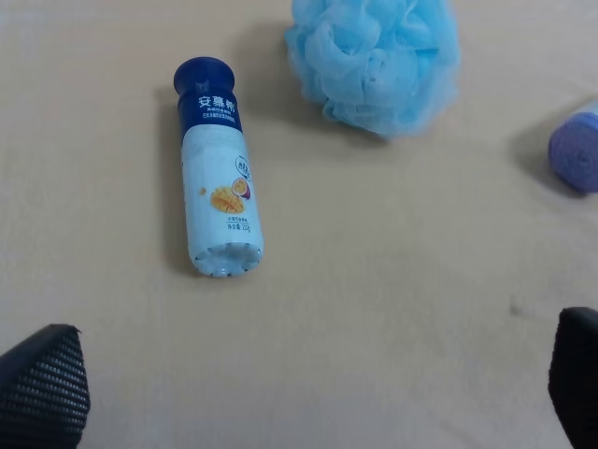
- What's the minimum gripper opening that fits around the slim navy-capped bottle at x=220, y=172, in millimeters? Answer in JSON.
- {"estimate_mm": 46}
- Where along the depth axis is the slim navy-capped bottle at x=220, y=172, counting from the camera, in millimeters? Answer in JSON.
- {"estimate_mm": 387}
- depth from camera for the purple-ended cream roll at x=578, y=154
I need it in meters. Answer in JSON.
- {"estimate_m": 0.431}
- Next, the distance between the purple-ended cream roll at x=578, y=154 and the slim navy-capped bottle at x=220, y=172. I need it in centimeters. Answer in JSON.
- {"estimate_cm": 26.7}
